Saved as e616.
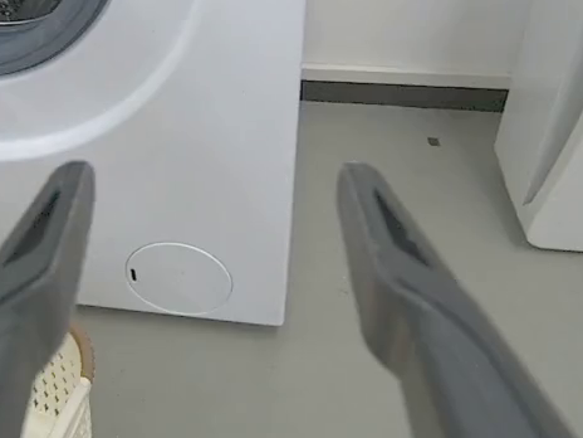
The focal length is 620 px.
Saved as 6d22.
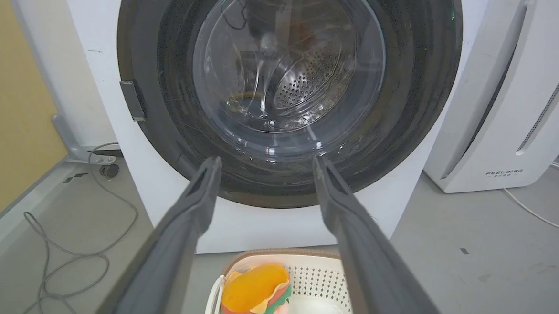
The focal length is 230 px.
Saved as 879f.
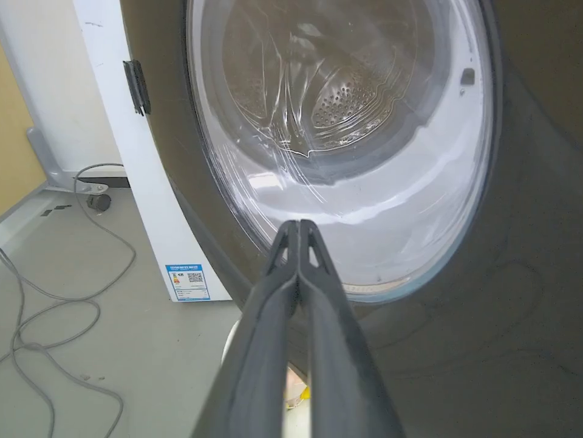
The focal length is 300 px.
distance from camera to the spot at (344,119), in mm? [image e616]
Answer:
About 1072 mm.
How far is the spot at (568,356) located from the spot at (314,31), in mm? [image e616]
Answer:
About 582 mm, straight-line.
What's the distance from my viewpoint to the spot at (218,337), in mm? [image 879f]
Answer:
Its depth is about 628 mm.
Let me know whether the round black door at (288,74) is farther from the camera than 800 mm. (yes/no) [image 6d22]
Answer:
No.
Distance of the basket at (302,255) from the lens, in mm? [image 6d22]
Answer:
Around 499 mm.
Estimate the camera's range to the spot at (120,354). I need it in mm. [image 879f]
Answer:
Depth: 604 mm.
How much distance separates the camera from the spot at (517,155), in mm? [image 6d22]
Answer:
It's 749 mm away.
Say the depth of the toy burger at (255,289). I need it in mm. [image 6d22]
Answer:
The toy burger at (255,289) sits about 432 mm away.
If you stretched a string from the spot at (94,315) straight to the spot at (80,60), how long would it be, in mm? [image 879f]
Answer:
About 707 mm apart.
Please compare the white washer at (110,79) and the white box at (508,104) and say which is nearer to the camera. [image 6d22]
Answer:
The white washer is closest.
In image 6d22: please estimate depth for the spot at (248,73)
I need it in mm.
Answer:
It's roughly 397 mm from the lens.
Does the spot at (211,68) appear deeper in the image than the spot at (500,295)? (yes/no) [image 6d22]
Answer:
No.
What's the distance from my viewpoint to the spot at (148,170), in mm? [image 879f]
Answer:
About 466 mm.
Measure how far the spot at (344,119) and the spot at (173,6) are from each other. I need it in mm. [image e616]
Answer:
Just about 632 mm.
